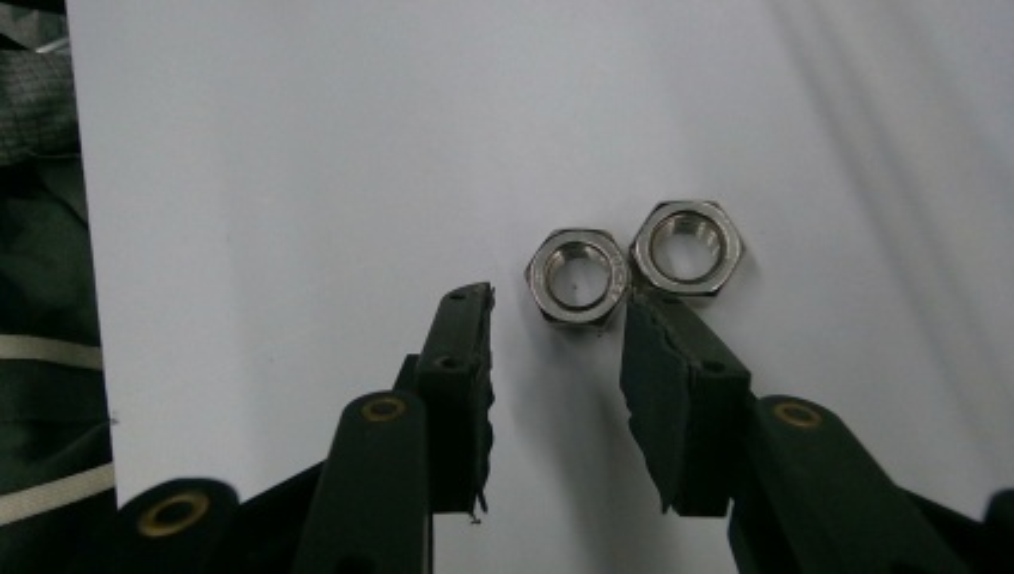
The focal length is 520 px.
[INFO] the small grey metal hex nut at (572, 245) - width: 0.023 m
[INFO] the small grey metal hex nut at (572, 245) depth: 0.119 m
